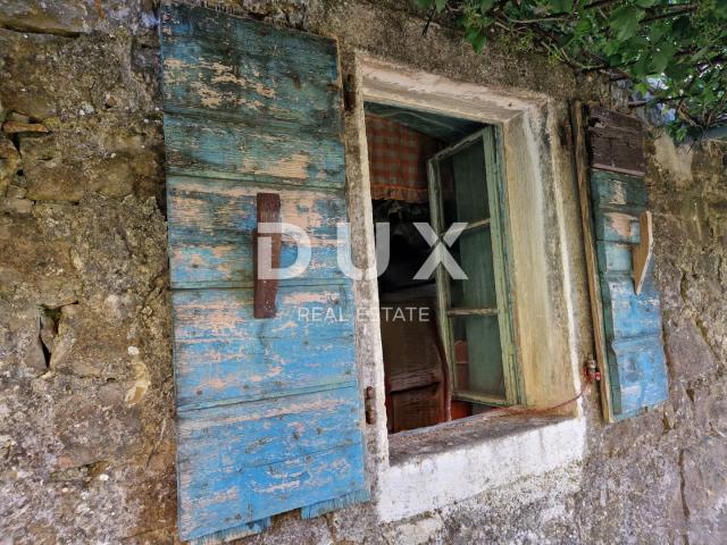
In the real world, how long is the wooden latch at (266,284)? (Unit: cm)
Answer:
Looks like 20.3 cm.
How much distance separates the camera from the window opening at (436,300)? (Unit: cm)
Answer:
168.4 cm.
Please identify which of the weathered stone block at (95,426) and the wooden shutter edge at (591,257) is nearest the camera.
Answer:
The weathered stone block is in front.
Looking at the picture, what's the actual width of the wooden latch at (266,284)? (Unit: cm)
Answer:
4.3 cm or so.
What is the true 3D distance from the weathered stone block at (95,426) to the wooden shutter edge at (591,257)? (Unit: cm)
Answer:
Close to 109.4 cm.
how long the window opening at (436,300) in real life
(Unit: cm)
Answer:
It's about 89.1 cm long.
